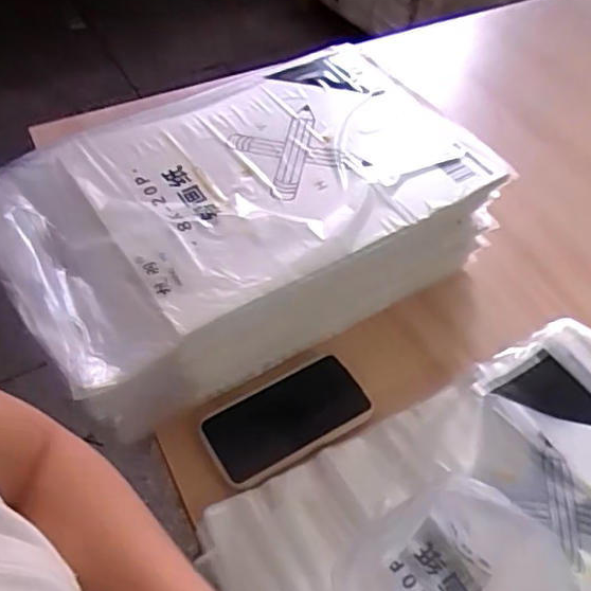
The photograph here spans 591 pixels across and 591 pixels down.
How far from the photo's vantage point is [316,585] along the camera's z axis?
1.808ft

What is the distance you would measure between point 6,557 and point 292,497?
1.112 feet

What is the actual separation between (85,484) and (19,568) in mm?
113

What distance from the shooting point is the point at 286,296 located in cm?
57.0

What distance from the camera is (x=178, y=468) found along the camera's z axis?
2.007 ft

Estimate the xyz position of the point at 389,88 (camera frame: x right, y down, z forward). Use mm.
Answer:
(106, -235, 743)

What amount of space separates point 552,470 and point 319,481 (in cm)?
21.5

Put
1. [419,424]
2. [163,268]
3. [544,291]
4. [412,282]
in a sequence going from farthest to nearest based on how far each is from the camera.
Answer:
[544,291] > [412,282] > [419,424] > [163,268]

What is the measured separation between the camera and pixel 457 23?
1153 millimetres

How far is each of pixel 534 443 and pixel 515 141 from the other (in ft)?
2.07

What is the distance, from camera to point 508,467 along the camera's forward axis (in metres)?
0.60

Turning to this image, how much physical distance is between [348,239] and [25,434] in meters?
0.32

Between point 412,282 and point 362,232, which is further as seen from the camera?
point 412,282

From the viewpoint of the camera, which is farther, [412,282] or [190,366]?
[412,282]

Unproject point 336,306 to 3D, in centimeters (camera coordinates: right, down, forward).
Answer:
(4.1, 1.1, 66.1)

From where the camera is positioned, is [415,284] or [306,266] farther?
[415,284]

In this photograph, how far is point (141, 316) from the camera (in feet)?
1.77

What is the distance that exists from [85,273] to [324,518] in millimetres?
302

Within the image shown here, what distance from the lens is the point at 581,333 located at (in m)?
0.73

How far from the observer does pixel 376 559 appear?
547 millimetres

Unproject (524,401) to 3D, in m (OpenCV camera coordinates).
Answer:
(0.232, 0.108, 0.663)

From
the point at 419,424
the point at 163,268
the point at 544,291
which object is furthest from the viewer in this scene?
the point at 544,291

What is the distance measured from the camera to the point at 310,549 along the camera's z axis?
562 mm
